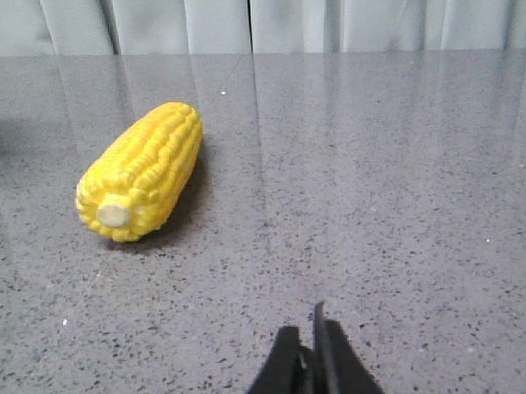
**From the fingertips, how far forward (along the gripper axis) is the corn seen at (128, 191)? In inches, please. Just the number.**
6.2

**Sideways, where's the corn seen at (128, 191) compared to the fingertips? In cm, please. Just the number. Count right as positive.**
-9.4

